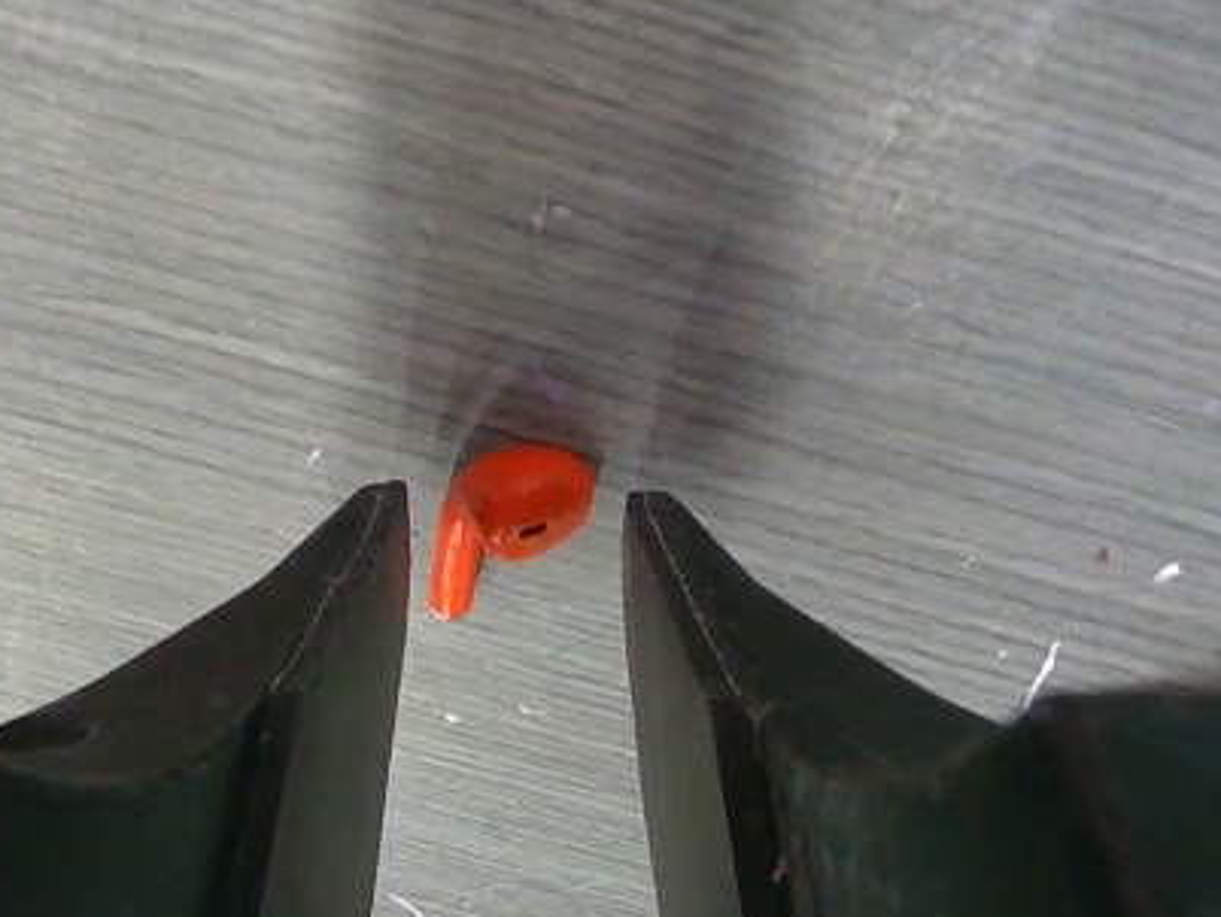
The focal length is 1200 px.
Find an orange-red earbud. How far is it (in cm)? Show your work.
Pixel: (523, 499)
Edges: (435, 563), (579, 456)
Span in the image = sqrt((579 - 435)^2 + (563 - 456)^2) = 179 px
Physical span ≈ 2.4 cm
Distance from the camera = focal length * physical span / span in the image = 1200 * 2.4 / 179 = 16.1 cm
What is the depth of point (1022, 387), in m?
0.142
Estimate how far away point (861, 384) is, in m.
0.144
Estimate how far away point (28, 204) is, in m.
0.144
